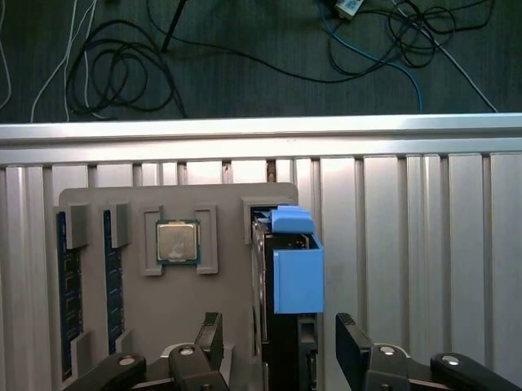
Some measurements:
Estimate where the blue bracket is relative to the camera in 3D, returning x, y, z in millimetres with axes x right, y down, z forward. (15, 31, 131)
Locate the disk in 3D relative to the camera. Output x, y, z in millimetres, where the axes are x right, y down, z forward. (11, 62, 135)
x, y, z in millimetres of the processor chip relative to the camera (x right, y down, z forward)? (-69, 35, 268)
